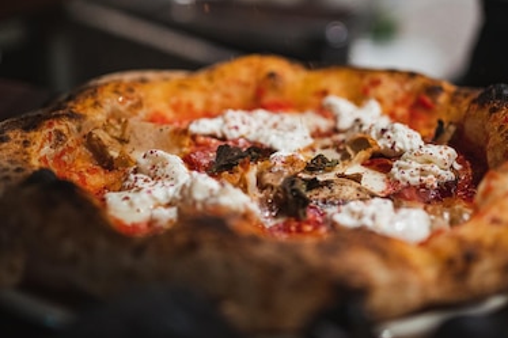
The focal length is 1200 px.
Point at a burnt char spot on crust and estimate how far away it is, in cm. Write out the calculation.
Location: (49, 181)
Edge pixels: (26, 177), (79, 189)
Span in the image = √((79 - 26)² + (189 - 177)²) = 54 px
Physical span ≈ 2.7 cm
Distance from the camera = focal length · physical span / span in the image = 1200 · 2.7 / 54 = 60.0 cm
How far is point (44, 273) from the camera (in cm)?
54.0
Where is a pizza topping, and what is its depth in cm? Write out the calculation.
Location: (170, 193)
Edge pixels: (106, 194), (246, 194)
Span in the image = 246 - 106 = 140 px
Physical span ≈ 7.1 cm
Distance from the camera = focal length · physical span / span in the image = 1200 · 7.1 / 140 = 60.9 cm
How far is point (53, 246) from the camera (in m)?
0.547
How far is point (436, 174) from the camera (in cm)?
66.8
